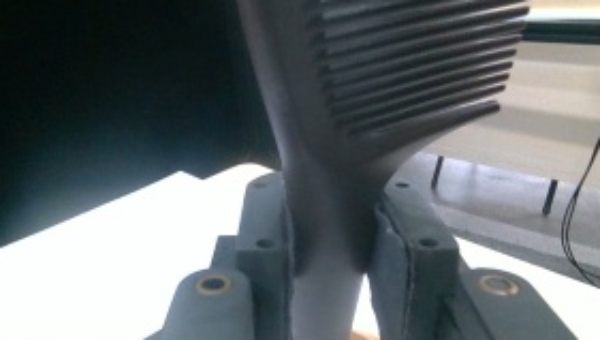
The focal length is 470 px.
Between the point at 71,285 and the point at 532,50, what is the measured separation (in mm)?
1266

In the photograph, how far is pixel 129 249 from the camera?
0.431m

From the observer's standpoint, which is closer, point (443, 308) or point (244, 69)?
point (443, 308)

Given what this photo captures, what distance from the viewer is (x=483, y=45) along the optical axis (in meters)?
0.077

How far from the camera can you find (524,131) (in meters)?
1.360

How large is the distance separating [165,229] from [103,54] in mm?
935

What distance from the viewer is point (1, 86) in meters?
1.057

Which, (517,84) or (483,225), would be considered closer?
(517,84)

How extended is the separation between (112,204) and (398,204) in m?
0.489

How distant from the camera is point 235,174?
0.604 m

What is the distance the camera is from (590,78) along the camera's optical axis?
118.8cm

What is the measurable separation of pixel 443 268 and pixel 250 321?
32 mm

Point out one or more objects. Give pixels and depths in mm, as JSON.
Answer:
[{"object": "comb", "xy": [389, 45], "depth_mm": 71}]

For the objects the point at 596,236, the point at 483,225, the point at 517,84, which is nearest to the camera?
the point at 517,84

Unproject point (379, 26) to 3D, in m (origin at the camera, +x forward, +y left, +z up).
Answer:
(0.069, -0.011, 0.021)

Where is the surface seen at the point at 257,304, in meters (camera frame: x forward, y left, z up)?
(0.076, 0.007, -0.022)

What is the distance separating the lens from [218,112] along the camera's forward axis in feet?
5.104

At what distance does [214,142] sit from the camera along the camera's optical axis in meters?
1.559
